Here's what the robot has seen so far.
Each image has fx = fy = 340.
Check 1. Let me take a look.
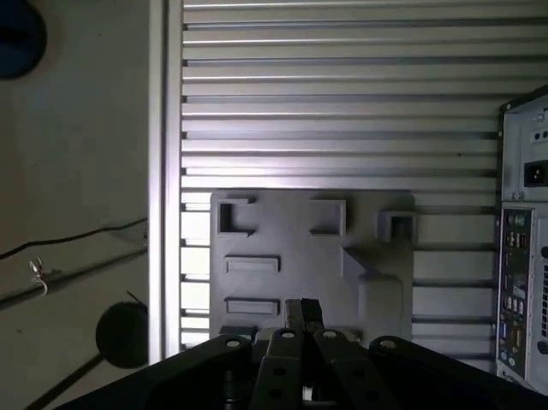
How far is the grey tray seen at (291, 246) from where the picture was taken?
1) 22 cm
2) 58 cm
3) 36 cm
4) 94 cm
3
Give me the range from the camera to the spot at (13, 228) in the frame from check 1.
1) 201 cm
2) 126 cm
2
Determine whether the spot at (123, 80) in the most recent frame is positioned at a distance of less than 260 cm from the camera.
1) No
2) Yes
2
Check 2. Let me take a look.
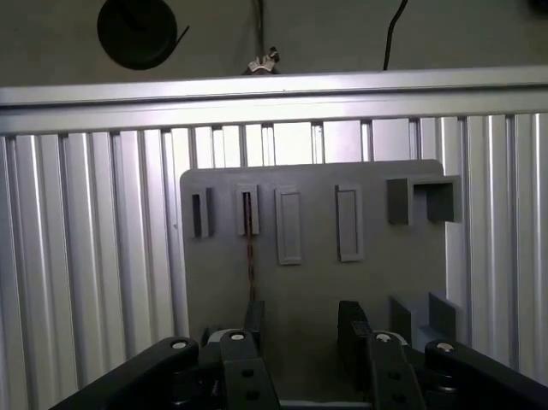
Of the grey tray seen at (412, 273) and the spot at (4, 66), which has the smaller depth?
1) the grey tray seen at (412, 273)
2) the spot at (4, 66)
1
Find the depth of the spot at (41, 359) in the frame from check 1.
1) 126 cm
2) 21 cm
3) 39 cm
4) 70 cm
1
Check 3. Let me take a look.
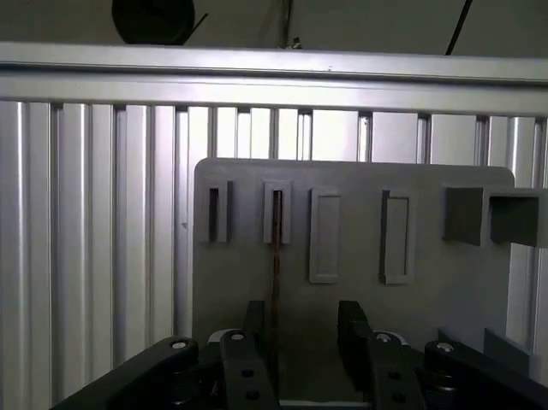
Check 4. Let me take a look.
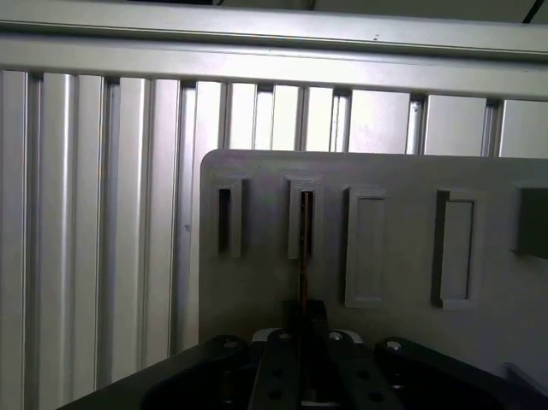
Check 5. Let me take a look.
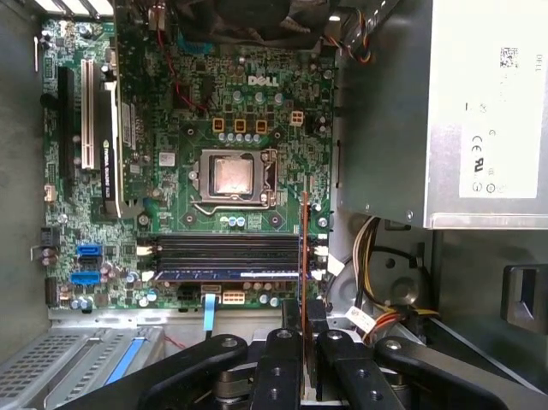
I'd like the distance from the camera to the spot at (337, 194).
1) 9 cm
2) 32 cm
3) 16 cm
2
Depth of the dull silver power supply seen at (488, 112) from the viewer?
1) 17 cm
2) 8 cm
1
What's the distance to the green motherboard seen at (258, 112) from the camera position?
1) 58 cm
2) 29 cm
2
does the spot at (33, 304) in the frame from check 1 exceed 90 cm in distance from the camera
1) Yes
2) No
1
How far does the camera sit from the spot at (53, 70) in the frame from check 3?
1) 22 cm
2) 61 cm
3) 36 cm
1
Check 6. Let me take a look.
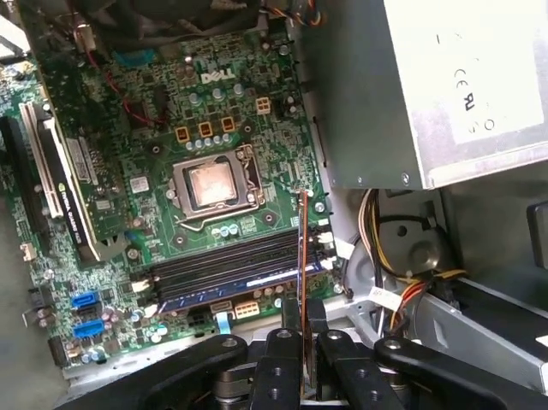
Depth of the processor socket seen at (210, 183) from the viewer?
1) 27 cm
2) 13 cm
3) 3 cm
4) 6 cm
1
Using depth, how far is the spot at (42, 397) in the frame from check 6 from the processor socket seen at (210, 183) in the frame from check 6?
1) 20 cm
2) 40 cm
1
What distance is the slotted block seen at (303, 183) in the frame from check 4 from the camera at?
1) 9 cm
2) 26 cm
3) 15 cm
3
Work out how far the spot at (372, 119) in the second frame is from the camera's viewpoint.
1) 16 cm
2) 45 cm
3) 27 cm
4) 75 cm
3
